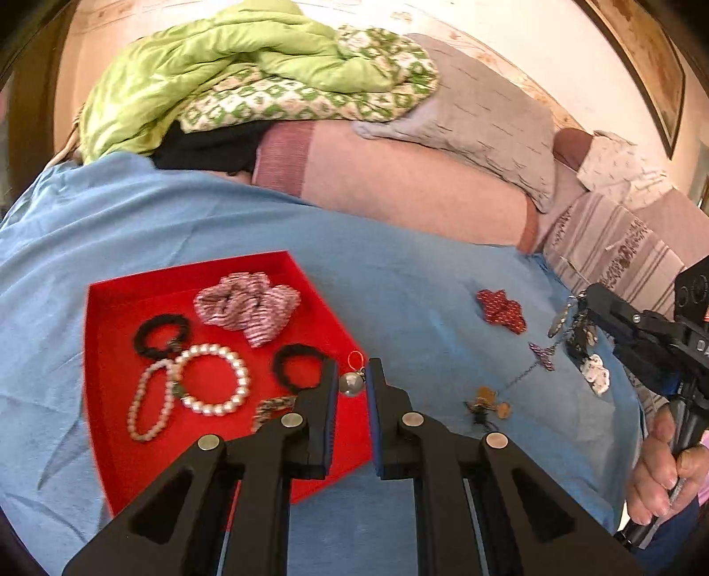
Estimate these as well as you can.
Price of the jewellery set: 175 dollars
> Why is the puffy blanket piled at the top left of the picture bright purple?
The puffy blanket piled at the top left is not purple; it is lime green.
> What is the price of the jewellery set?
The jewellery set is priced at 175 dollars.
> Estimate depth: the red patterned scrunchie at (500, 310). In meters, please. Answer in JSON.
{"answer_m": 0.389}
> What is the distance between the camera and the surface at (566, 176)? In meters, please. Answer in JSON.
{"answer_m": 0.638}
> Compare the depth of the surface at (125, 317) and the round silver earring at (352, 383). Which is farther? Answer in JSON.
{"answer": "surface at (125, 317)"}
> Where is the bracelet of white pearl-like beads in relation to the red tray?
The bracelet of white pearl-like beads is in the red tray.
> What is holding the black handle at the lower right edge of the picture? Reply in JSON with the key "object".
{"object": "a person's hand"}
